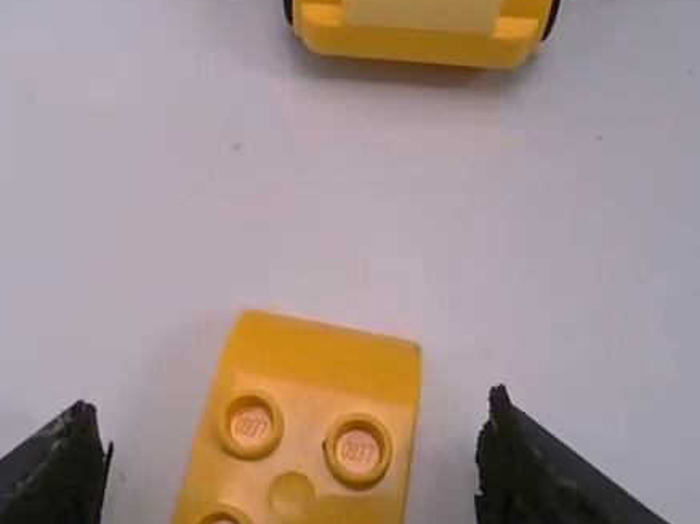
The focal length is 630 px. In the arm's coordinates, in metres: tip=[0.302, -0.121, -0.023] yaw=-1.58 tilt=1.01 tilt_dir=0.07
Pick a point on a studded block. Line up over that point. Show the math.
Studded block: at (308, 462)
Spot straight below the gripper: (286, 439)
Gap right in the image ≈ 0.003 m
Gap up in the image ≈ -0.005 m
Image right, in the arm's axes = (cos(yaw), sin(yaw)) = (cos(-1.58), sin(-1.58)) = (-0.009, -1.000)
Image up, in the arm's axes = (-sin(yaw), cos(yaw)) = (1.000, -0.009)
Move = gap right * image right + gap up * image up = 0.003 * (-0.009, -1.000) + (-0.005) * (1.000, -0.009) = (-0.005, -0.003) m
Target = tip + move = (0.302, -0.121) + (-0.005, -0.003) = (0.297, -0.124) m
Length of the move = sqrt((-0.005)^2 + (-0.003)^2) = 0.006 m
Lined up already (within 0.02 m)? 0.006 < 0.02, so yes
